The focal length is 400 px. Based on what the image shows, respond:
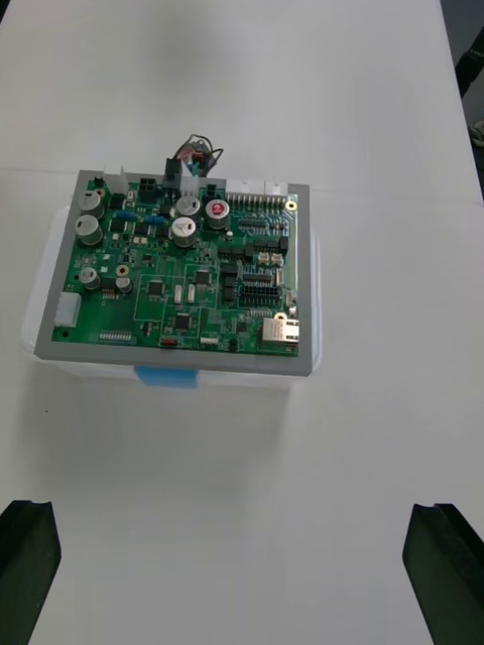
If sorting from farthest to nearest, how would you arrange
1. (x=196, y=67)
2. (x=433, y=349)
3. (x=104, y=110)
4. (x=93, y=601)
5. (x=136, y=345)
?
(x=196, y=67) → (x=104, y=110) → (x=433, y=349) → (x=93, y=601) → (x=136, y=345)

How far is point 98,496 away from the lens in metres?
0.369

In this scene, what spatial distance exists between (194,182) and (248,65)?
1.313 ft

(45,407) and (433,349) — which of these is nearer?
(45,407)

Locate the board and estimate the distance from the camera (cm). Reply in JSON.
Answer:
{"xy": [182, 267], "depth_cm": 29.6}

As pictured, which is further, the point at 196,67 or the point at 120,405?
the point at 196,67

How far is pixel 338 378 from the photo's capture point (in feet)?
1.363

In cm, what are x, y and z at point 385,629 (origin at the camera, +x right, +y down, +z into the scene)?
(12.7, 26.1, 33.4)

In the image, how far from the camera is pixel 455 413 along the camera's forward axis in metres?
0.404

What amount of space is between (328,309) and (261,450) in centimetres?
17.0

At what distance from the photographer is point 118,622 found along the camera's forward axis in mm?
333

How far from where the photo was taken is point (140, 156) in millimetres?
520

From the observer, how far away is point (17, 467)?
37.7cm

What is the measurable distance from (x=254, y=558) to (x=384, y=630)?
0.402 feet

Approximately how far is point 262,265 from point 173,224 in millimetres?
72

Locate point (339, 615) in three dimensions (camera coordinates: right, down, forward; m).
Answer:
(0.089, 0.252, 0.338)

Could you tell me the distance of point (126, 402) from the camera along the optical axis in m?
0.402

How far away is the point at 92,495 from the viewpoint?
1.212ft
